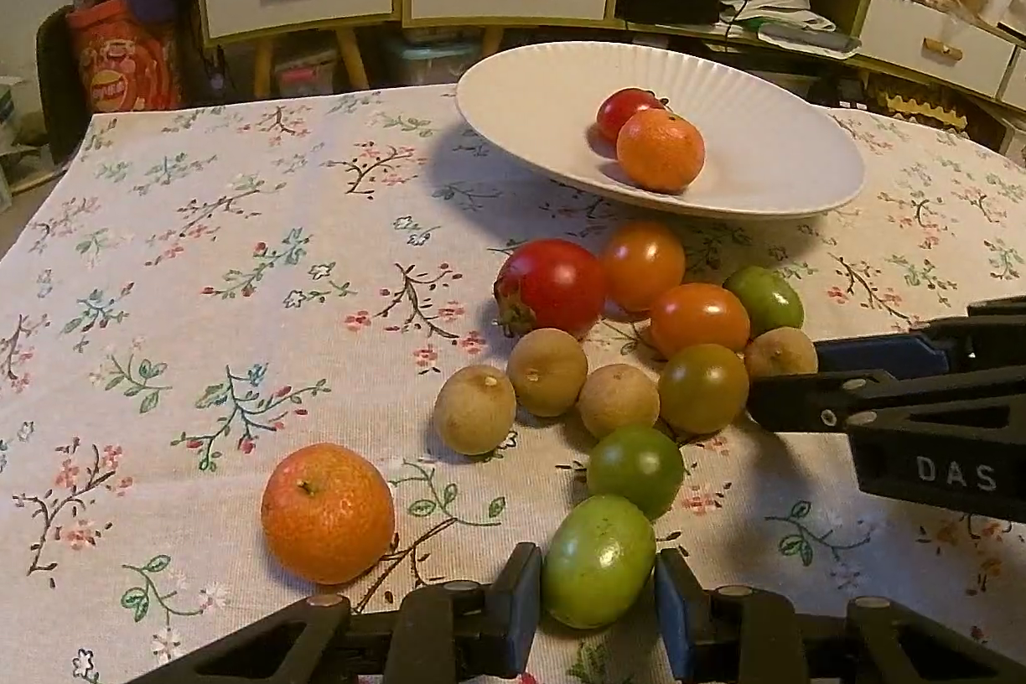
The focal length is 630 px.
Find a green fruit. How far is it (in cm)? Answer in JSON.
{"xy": [598, 561], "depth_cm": 14.1}
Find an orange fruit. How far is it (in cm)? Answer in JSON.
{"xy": [329, 515], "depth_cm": 14.1}
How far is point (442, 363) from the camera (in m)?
0.21
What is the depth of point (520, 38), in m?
1.02
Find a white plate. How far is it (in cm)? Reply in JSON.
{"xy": [780, 159], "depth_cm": 30.9}
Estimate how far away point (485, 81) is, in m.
0.28
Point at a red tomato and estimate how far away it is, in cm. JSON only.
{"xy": [552, 284], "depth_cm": 20.3}
